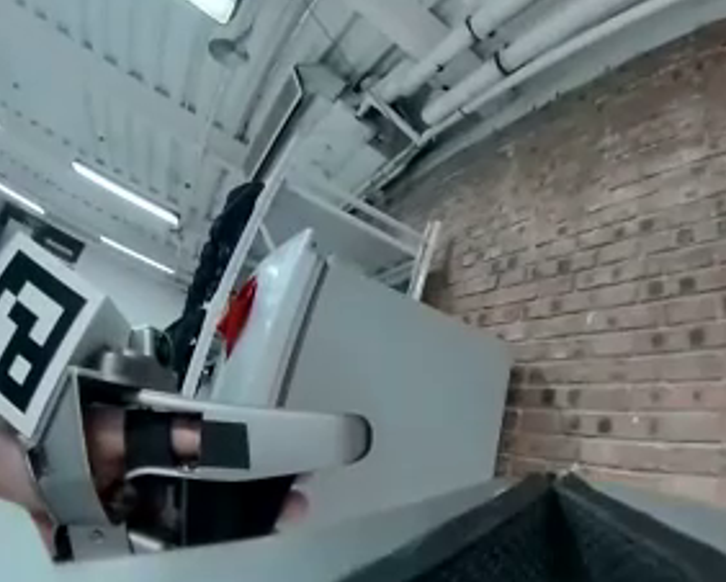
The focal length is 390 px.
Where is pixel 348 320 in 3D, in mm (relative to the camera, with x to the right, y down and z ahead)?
(-25, 51, 716)

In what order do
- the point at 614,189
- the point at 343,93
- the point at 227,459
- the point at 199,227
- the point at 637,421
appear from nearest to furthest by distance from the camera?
1. the point at 227,459
2. the point at 637,421
3. the point at 614,189
4. the point at 343,93
5. the point at 199,227

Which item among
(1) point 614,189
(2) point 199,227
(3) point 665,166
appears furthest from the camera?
(2) point 199,227

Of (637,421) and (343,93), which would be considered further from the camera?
(343,93)

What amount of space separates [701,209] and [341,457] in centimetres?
86.3

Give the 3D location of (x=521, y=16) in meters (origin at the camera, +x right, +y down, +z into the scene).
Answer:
(0.477, -1.010, 1.172)

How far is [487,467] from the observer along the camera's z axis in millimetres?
803

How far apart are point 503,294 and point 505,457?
473mm

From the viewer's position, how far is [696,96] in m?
0.699

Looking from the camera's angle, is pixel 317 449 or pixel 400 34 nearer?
pixel 317 449

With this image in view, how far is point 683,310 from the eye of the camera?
0.576 m

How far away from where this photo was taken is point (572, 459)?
0.701 metres

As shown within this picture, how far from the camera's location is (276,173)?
4.170 feet

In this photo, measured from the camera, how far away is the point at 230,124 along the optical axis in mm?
3092

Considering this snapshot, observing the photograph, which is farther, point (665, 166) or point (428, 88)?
point (428, 88)

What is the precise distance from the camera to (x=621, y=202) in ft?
2.693

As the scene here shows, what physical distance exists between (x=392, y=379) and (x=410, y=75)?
1.286 meters

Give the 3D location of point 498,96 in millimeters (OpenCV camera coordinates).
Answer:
(538, -882, 1579)

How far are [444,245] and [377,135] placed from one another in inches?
33.73

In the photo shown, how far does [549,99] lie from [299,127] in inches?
58.06

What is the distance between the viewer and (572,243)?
3.041 feet

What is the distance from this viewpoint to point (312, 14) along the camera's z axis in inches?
73.86

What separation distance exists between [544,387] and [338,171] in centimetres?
198.8
